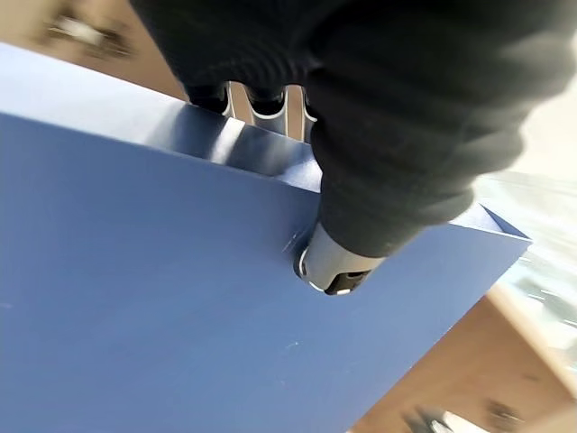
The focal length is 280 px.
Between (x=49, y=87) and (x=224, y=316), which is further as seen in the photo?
(x=224, y=316)

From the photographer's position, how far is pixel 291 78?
0.229 feet

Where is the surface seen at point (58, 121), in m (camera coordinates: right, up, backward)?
(-0.057, 0.027, -0.068)

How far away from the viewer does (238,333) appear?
0.135m

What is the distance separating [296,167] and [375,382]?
0.180 meters

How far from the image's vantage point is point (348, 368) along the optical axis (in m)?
0.185

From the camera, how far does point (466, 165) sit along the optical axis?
5.6cm

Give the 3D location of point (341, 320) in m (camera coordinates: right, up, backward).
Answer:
(0.025, -0.047, -0.151)

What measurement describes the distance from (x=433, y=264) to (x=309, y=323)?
71 mm

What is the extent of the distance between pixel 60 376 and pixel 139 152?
0.359 feet

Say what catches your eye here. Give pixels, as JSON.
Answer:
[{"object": "broad blue cover", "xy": [161, 298]}]

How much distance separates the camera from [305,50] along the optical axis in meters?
0.056

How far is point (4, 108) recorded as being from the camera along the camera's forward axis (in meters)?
0.064

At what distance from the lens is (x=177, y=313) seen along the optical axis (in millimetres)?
117

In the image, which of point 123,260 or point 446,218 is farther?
point 123,260

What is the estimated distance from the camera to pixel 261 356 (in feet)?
0.496

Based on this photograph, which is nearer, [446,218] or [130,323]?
[446,218]

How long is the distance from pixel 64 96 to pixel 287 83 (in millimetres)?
61
